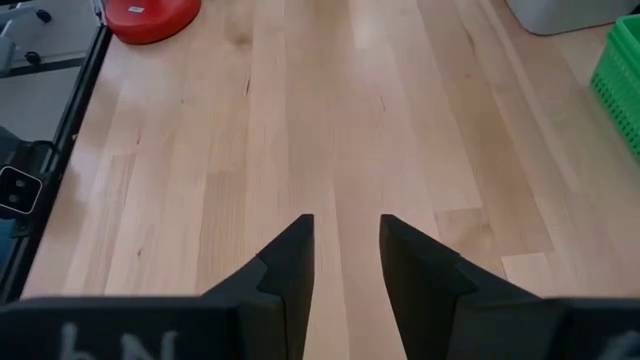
Operator: By how much, and which way, is the green basket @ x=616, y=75 off to the side of the gripper?
Robot: 28.7 centimeters to the right, roughly.
Operator: How far forward, along the gripper's axis, is the green basket from the tips of the jaws?
Robot: Around 24.5 centimeters to go.
Operator: How far vertically does the green basket sit from the gripper's forward line, in the gripper's own frame?
Robot: Target offset 4.1 centimeters up.
